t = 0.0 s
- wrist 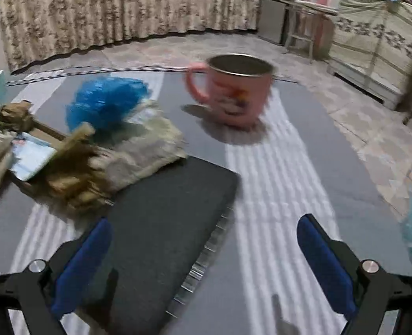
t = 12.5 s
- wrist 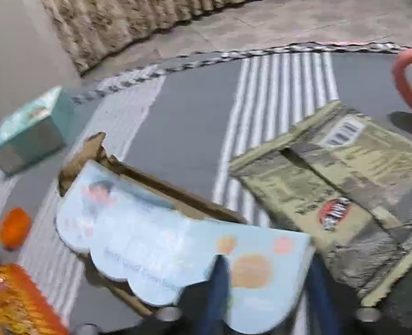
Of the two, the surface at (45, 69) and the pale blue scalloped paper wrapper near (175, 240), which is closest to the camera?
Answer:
the pale blue scalloped paper wrapper near (175, 240)
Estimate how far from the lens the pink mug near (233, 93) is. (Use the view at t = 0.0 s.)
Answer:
roughly 233 mm
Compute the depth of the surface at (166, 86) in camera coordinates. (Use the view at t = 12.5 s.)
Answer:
roughly 289 mm
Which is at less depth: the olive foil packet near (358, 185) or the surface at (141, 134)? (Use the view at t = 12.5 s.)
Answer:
the olive foil packet near (358, 185)
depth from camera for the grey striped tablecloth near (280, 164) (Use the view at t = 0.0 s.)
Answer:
roughly 232 mm
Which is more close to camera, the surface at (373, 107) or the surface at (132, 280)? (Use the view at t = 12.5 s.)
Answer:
the surface at (132, 280)
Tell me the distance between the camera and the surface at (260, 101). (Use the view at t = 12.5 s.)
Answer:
roughly 224 mm
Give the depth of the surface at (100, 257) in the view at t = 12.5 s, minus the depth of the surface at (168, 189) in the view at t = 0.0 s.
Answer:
-34 mm
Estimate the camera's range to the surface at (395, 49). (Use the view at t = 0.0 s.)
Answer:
roughly 1208 mm
